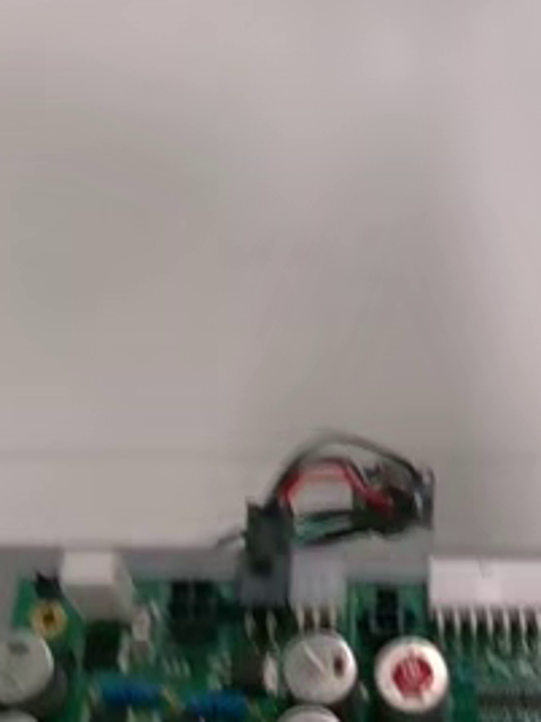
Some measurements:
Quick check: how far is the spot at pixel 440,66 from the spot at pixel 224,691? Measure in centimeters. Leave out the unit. 47.2
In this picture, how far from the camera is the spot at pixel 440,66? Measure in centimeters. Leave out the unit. 64.7
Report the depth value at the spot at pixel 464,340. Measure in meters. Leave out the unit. 0.519
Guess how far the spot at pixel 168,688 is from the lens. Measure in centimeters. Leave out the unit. 26.9
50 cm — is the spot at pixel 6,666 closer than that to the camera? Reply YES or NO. YES.
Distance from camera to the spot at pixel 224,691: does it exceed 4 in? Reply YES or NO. YES.
